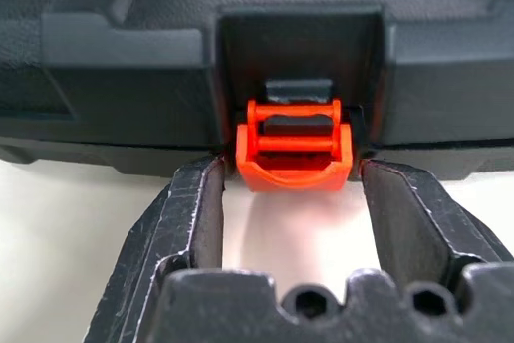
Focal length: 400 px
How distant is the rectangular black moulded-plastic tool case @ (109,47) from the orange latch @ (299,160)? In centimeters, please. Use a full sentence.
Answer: distance from the orange latch @ (299,160) to the rectangular black moulded-plastic tool case @ (109,47) is roughly 5.1 cm
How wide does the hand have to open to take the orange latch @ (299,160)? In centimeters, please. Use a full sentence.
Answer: The breadth of the orange latch @ (299,160) is about 2.7 cm.
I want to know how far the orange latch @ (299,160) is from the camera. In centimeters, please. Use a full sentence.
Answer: The orange latch @ (299,160) sits 10.1 cm from the camera.
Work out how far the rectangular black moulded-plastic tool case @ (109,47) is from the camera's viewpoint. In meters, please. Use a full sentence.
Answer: The range from the camera to the rectangular black moulded-plastic tool case @ (109,47) is 0.081 m.
